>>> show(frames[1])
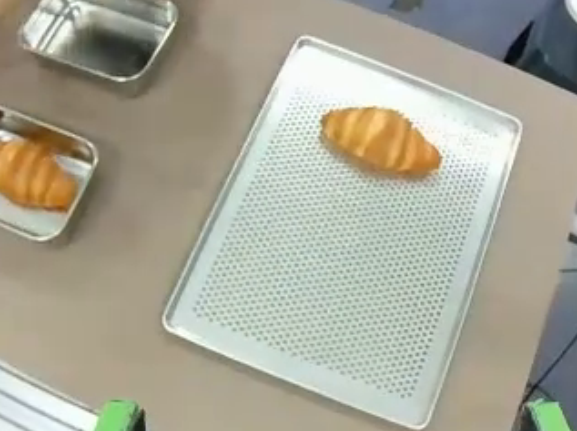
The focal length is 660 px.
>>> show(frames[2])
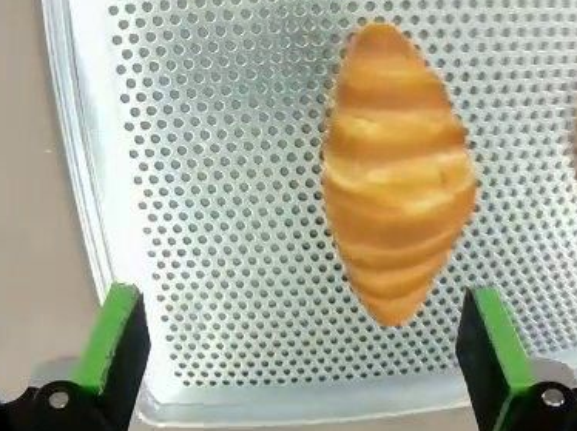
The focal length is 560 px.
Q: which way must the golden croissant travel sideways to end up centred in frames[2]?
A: left
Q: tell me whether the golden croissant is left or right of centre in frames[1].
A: left
